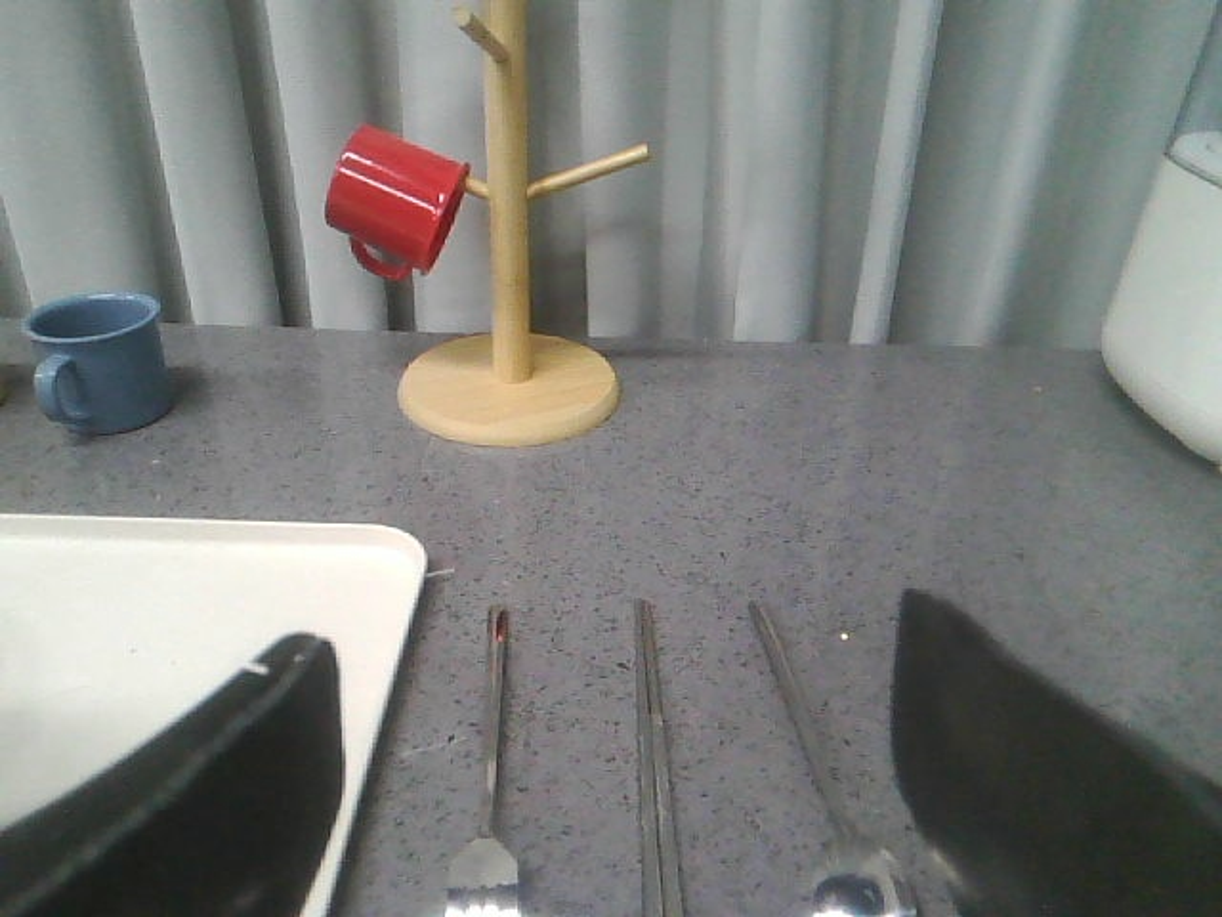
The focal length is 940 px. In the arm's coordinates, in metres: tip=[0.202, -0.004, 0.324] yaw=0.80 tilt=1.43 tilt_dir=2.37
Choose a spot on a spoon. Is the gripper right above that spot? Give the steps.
Spoon: pixel (812, 767)
Where the gripper would land: below the image
Error right in the image ≈ 0.070 m
Error up in the image ≈ 0.179 m
Image right, in the arm's axes = (cos(yaw), sin(yaw)) = (cos(0.80), sin(0.80)) = (0.697, 0.717)
Image up, in the arm's axes = (-sin(yaw), cos(yaw)) = (-0.717, 0.697)
Move = error right × image right + error up × image up = 0.070 × (0.697, 0.717) + 0.179 × (-0.717, 0.697) = (-0.080, 0.175) m
Target = tip + move = (0.202, -0.004) + (-0.080, 0.175) = (0.122, 0.171) m
Distance to move = √((-0.080)² + 0.175²) = 0.192 m
Lined up (within 0.02 m)? 0.192 ≥ 0.02, so no
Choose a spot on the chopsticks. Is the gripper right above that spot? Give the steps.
Chopsticks: pixel (653, 767)
Where the gripper would land: below the image
Error right in the image ≈ 0.008 m
Error up in the image ≈ 0.177 m
Image right, in the arm's axes = (cos(yaw), sin(yaw)) = (cos(0.80), sin(0.80)) = (0.697, 0.717)
Image up, in the arm's axes = (-sin(yaw), cos(yaw)) = (-0.717, 0.697)
Move = error right × image right + error up × image up = 0.008 × (0.697, 0.717) + 0.177 × (-0.717, 0.697) = (-0.121, 0.129) m
Target = tip + move = (0.202, -0.004) + (-0.121, 0.129) = (0.081, 0.125) m
Distance to move = √((-0.121)² + 0.129²) = 0.177 m
Lined up (within 0.02 m)? 0.177 ≥ 0.02, so no
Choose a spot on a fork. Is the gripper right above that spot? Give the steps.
Fork: pixel (491, 767)
Where the gripper would land: below the image
Error right in the image ≈ -0.055 m
Error up in the image ≈ 0.175 m
Image right, in the arm's axes = (cos(yaw), sin(yaw)) = (cos(0.80), sin(0.80)) = (0.697, 0.717)
Image up, in the arm's axes = (-sin(yaw), cos(yaw)) = (-0.717, 0.697)
Move = error right × image right + error up × image up = -0.055 × (0.697, 0.717) + 0.175 × (-0.717, 0.697) = (-0.164, 0.083) m
Target = tip + move = (0.202, -0.004) + (-0.164, 0.083) = (0.038, 0.079) m
Distance to move = √((-0.164)² + 0.083²) = 0.184 m
Lined up (within 0.02 m)? 0.184 ≥ 0.02, so no
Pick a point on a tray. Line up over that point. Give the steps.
Tray: pixel (155, 612)
Where the gripper would land: below the image
Error right in the image ≈ -0.220 m
Error up in the image ≈ 0.260 m
Image right, in the arm's axes = (cos(yaw), sin(yaw)) = (cos(0.80), sin(0.80)) = (0.697, 0.717)
Image up, in the arm's axes = (-sin(yaw), cos(yaw)) = (-0.717, 0.697)
Move = error right × image right + error up × image up = -0.220 × (0.697, 0.717) + 0.260 × (-0.717, 0.697) = (-0.340, 0.023) m
Target = tip + move = (0.202, -0.004) + (-0.340, 0.023) = (-0.138, 0.019) m
Distance to move = √((-0.340)² + 0.023²) = 0.341 m
Lined up before moving (within 0.02 m)? 0.341 ≥ 0.02, so no
